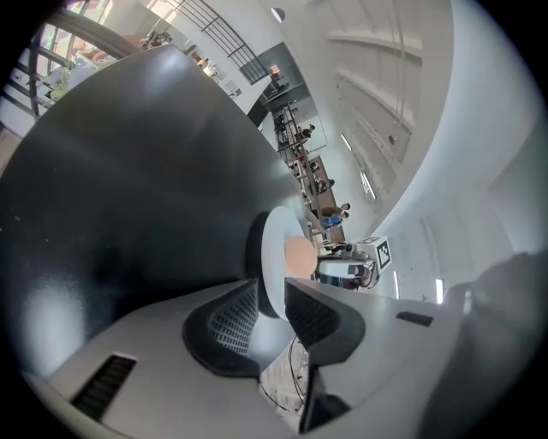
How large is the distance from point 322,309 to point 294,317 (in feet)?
0.121

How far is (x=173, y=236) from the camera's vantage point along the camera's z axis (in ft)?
0.237

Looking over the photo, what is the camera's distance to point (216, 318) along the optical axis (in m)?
0.056

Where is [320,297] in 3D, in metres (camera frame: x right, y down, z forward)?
(0.030, 0.051, 0.070)

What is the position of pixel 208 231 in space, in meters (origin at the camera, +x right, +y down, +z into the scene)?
(-0.051, 0.013, 0.099)

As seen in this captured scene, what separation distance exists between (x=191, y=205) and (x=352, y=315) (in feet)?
0.406

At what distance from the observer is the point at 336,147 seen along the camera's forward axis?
13.589 feet

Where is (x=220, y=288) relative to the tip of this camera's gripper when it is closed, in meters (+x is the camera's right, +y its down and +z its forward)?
(-0.047, 0.002, -0.022)

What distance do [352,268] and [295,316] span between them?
188 mm

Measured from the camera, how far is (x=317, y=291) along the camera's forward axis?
0.079m

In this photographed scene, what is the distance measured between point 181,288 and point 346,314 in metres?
0.096

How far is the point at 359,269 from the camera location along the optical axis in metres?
0.220

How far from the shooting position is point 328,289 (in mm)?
81

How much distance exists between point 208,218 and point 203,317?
7.4cm

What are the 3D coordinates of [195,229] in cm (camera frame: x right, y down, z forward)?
(-5.7, 1.0, 8.9)

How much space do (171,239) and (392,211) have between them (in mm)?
2412

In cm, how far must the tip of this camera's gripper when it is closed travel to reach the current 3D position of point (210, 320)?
7.1

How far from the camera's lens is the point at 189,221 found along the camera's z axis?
86 millimetres

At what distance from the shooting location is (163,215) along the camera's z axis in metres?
0.070

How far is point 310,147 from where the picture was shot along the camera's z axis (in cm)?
414.1

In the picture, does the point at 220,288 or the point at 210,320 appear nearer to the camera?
the point at 210,320
